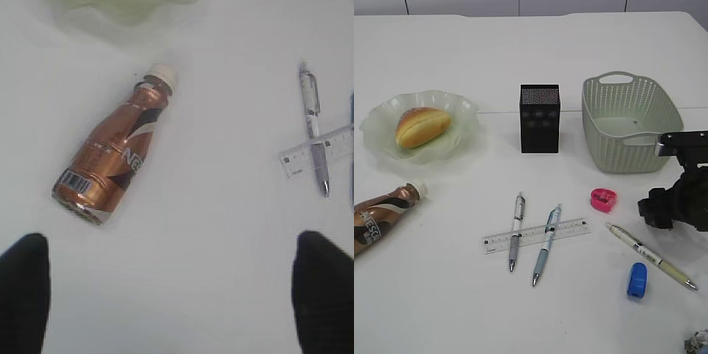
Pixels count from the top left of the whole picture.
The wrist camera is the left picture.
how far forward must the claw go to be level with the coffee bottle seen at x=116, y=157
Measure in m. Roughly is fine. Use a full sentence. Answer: Counting only the direction the gripper points, the coffee bottle seen at x=116, y=157 is ahead of the jaw tips by 0.29 m.
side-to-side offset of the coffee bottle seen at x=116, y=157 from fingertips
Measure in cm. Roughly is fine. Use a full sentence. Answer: The horizontal offset in the image from the tool tip to the coffee bottle seen at x=116, y=157 is 5 cm to the left.
